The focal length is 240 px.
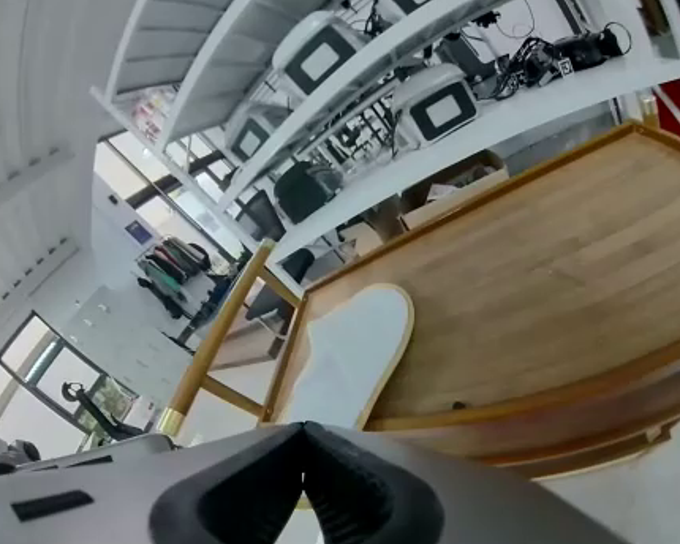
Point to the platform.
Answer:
(574,268)

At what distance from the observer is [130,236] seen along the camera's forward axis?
3.229m

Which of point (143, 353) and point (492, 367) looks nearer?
point (492, 367)

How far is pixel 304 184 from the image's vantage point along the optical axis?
1184 mm

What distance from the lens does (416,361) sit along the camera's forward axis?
227 mm

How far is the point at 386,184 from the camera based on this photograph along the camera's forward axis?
2.961ft

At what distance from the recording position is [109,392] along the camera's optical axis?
2.330 metres

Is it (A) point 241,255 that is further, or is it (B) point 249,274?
(A) point 241,255

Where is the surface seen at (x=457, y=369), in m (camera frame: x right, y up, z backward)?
(0.107, -0.082, -0.194)

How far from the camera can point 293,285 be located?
4.200 feet

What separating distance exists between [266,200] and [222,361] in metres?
1.782

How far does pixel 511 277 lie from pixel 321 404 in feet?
0.737

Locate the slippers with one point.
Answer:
(358, 339)

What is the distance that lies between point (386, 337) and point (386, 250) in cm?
18.6

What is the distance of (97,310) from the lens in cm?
221.3

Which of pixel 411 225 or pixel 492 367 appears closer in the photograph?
pixel 492 367

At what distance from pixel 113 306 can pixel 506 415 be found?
395.4cm

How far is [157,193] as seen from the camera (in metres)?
4.132

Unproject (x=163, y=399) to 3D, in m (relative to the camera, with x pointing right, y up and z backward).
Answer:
(-2.432, -1.724, -2.472)
